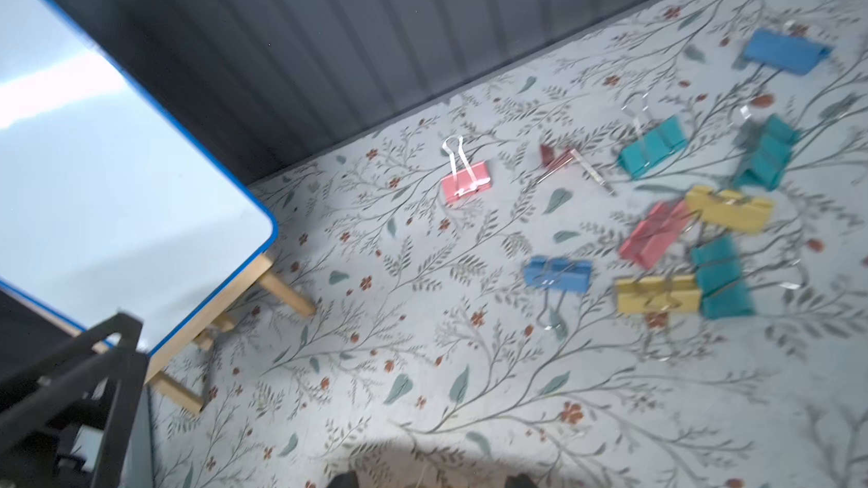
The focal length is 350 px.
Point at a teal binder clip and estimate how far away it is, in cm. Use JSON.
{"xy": [761, 171], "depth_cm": 25.8}
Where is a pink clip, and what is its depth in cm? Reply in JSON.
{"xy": [657, 231], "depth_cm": 26.6}
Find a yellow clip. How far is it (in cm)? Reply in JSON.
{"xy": [740, 212], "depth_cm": 25.1}
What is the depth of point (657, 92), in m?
0.336
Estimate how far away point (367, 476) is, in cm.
30.3
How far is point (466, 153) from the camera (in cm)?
41.2
